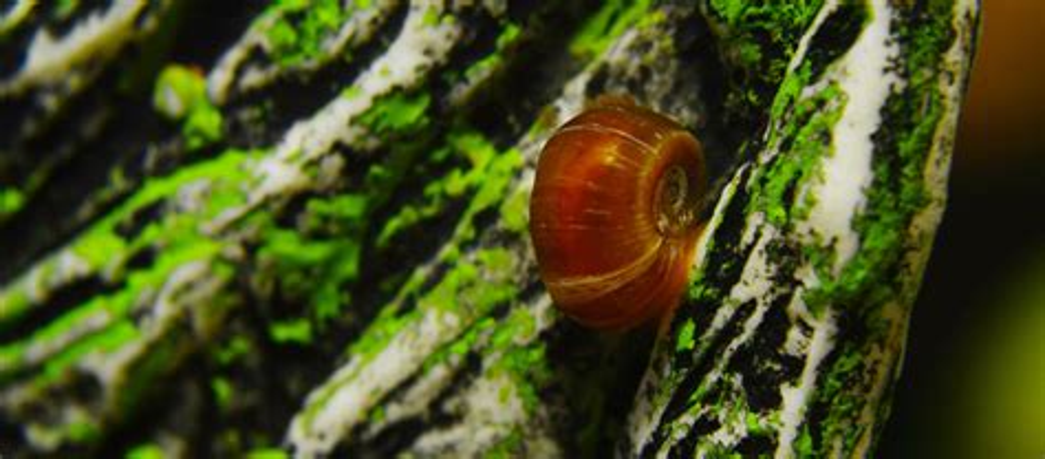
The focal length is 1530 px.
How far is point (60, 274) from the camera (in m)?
0.097
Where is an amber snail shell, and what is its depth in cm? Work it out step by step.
Position in the image: (618, 215)
Edges: (607, 327), (627, 100)
Size in the image = sqrt((627 - 607)^2 + (327 - 100)^2) = 228 px
Real size ≈ 1.2 cm
Depth = focal length * real size / size in the image = 1530 * 1.2 / 228 = 8.1 cm
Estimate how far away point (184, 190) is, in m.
0.096
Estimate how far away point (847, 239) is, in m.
0.075
